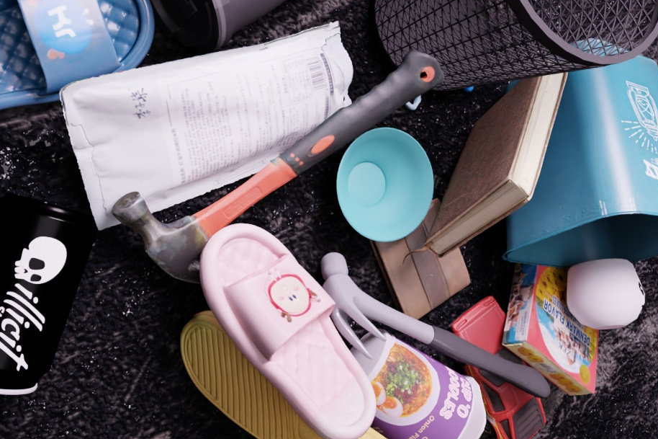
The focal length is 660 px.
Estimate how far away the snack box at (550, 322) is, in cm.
84.0
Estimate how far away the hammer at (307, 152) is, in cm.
63.6
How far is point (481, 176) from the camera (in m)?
0.70
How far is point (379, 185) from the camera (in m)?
0.70
